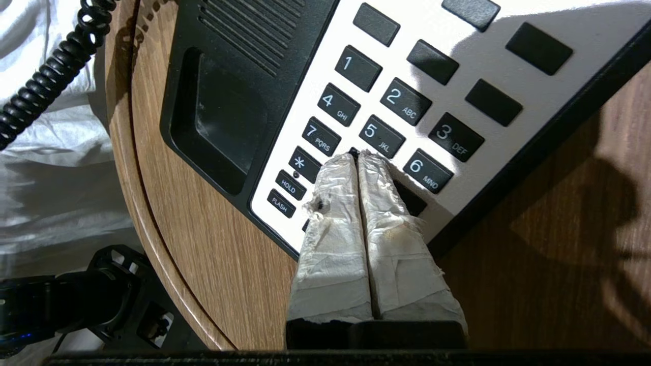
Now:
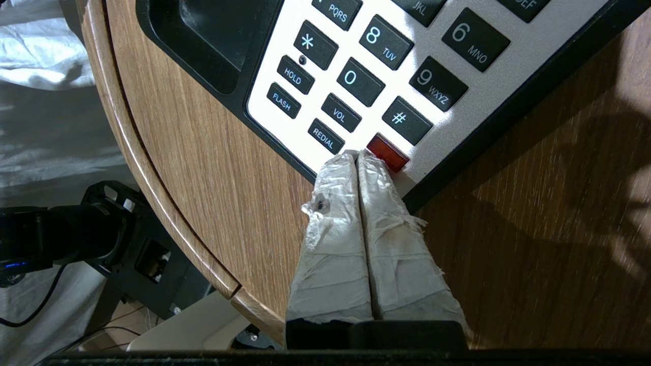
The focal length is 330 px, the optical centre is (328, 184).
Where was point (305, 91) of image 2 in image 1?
[298, 198]
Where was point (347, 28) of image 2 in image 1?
[330, 155]
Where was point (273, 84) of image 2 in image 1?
[273, 190]
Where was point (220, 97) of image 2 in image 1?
[228, 196]
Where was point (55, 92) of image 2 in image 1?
[74, 168]
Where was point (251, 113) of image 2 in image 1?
[254, 211]
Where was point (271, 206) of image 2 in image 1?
[272, 283]
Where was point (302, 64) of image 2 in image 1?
[296, 177]
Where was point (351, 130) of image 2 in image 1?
hidden
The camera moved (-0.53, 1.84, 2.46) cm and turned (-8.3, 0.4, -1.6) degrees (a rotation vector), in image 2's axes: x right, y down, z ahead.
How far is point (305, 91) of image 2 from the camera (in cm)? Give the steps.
Same point in image 1: (298, 198)
Lens distortion: small
Corrected for the turn = (298, 198) rotated by (8.3, -0.4, 1.6) degrees = (296, 149)
Parallax in y = 149 - 91 = 58 px
Pixels from centre = 149 - 184 = -35 px
Depth = (focal length · move down - pixels from centre · move ahead) / parallax = (330 · 1.84 - (-35) · 2.46) / 58 = (607.2 - (-86.1)) / 58 = 693.3 / 58 = 12.0 cm
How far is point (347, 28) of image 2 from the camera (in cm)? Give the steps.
Same point in image 1: (330, 155)
Lens distortion: small
Corrected for the turn = (330, 155) rotated by (8.3, -0.4, 1.6) degrees = (329, 106)
Parallax in y = 106 - 28 = 78 px
Pixels from centre = 106 - 184 = -78 px
Depth = (focal length · move down - pixels from centre · move ahead) / parallax = (330 · 1.84 - (-78) · 2.46) / 78 = (607.2 - (-191.88)) / 78 = 799.08 / 78 = 10.2 cm
